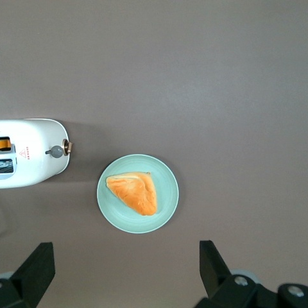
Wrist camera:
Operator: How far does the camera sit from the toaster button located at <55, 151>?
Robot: Approximately 472 millimetres.
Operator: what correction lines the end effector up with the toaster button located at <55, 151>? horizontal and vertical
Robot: It needs 162 millimetres to the left and 18 millimetres up.
